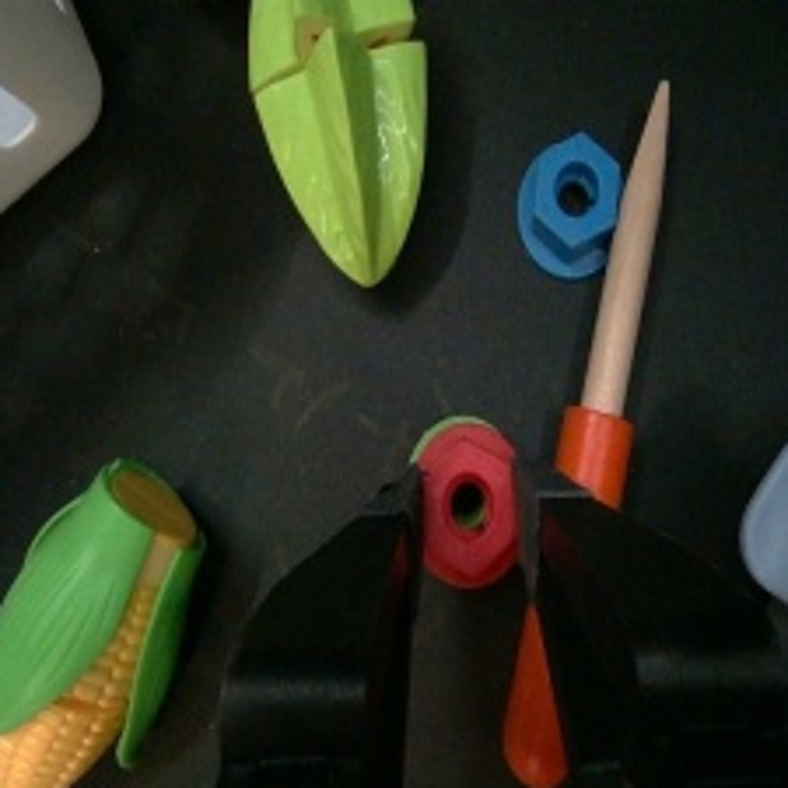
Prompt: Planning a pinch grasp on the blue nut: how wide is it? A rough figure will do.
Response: 3 cm

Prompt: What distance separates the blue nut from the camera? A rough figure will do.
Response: 17 cm

